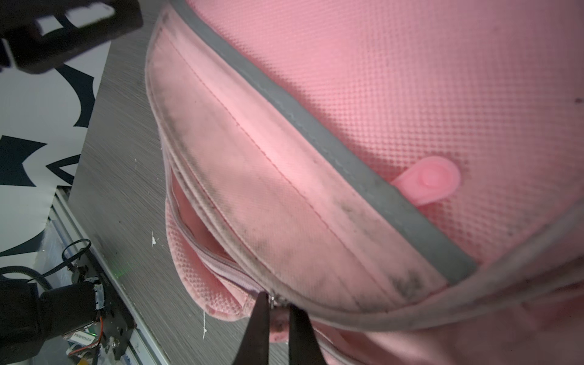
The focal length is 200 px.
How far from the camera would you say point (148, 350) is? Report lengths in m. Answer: Around 0.280 meters.
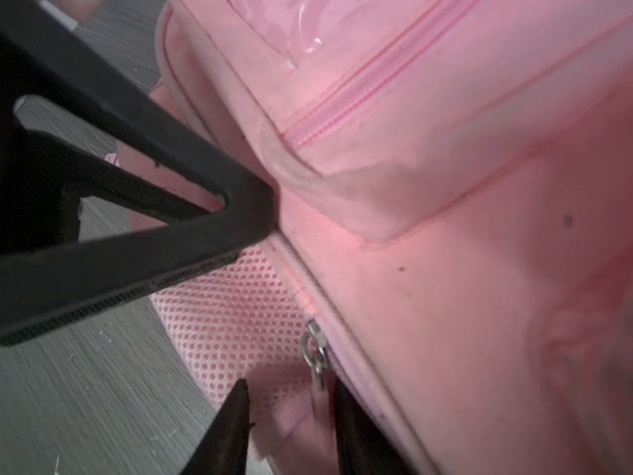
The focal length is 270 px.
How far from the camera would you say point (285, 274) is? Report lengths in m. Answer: Around 0.086 meters.
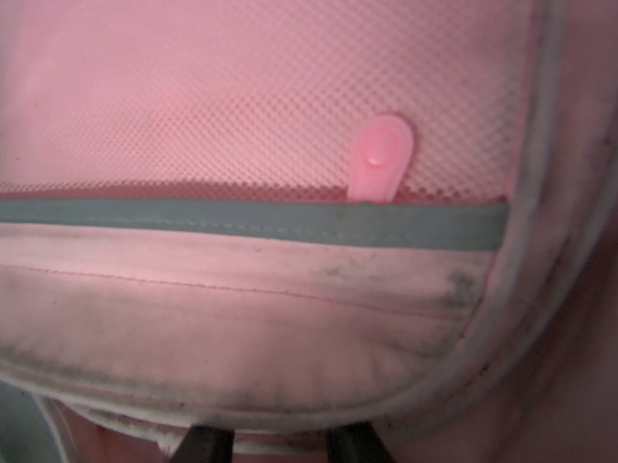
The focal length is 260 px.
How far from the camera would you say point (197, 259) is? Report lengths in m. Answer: Around 0.075 meters.
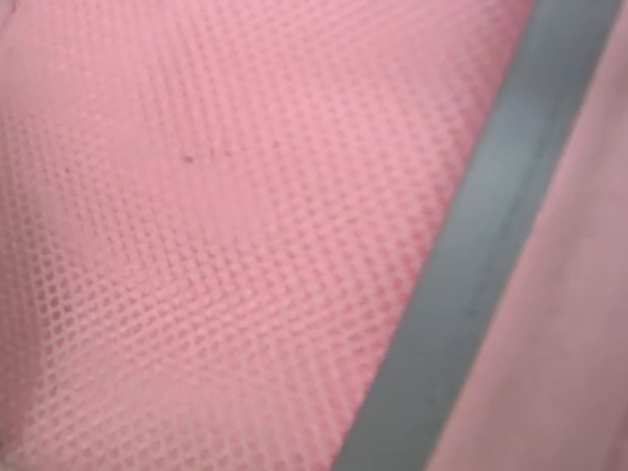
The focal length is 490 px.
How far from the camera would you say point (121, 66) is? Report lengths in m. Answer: Around 0.095 meters.
